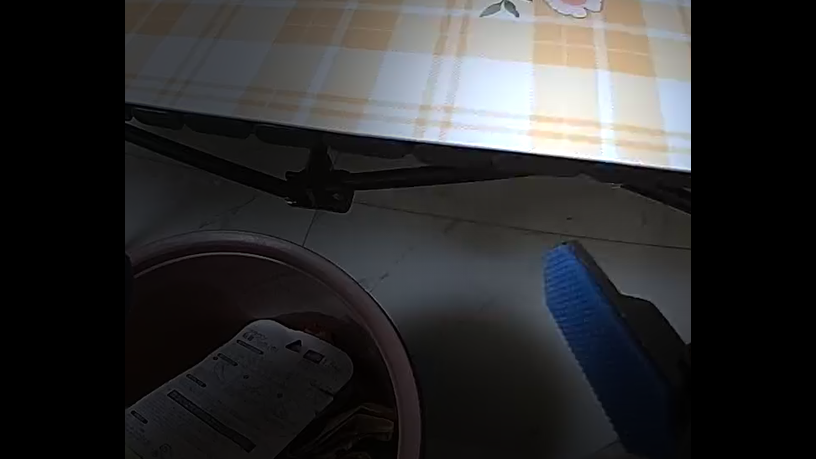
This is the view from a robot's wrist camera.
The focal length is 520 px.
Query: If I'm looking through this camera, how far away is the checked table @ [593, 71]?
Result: It's roughly 177 millimetres from the lens.
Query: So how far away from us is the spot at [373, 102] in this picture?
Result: Roughly 178 millimetres.
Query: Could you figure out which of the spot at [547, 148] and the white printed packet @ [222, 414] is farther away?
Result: The white printed packet @ [222, 414].
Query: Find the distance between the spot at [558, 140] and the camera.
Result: 163 millimetres from the camera.
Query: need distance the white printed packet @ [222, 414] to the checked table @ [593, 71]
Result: approx 315 millimetres
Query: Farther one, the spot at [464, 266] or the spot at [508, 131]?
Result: The spot at [464, 266] is further away.
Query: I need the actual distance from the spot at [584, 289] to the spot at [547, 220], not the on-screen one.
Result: I'd say 627 millimetres.
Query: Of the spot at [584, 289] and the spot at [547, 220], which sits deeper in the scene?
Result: The spot at [547, 220], it's more distant.
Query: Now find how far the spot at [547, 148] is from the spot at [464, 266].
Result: I'd say 533 millimetres.
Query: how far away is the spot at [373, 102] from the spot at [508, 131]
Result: I get 49 millimetres.
